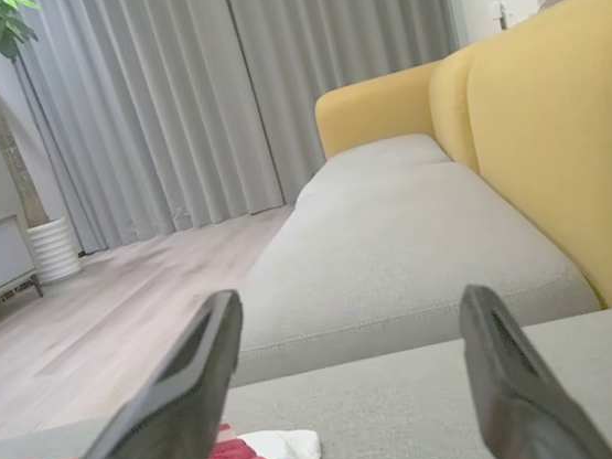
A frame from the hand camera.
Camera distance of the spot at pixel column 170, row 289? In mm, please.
~2575 mm
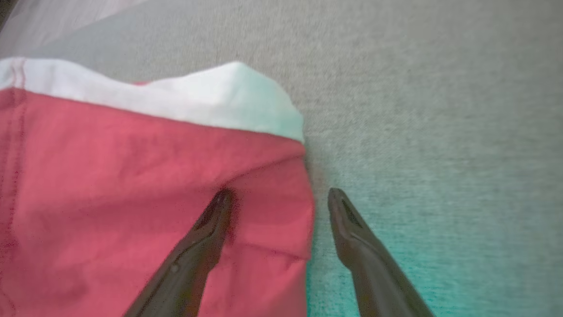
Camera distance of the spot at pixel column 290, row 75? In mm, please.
~151 mm
